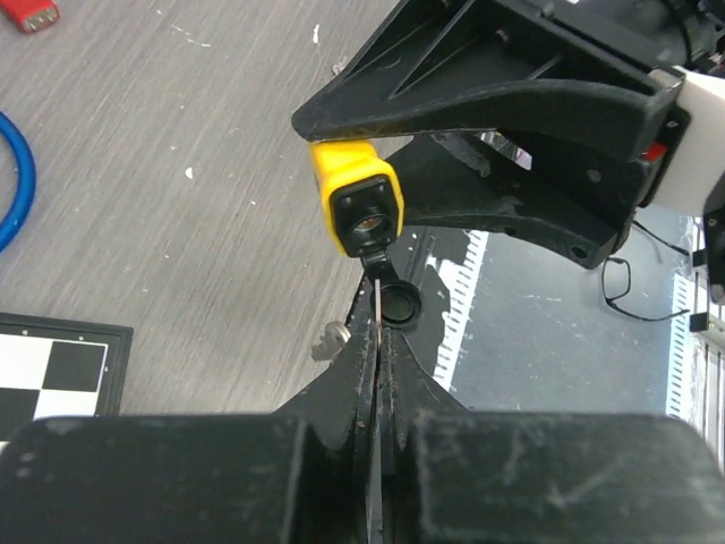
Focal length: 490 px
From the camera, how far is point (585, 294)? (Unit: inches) 24.8 inches
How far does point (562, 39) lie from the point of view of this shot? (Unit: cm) 14.9 centimetres
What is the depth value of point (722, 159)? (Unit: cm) 15.0 centimetres
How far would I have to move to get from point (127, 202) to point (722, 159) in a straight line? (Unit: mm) 425 millimetres
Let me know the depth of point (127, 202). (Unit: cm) 43.2 centimetres
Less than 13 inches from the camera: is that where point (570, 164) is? yes
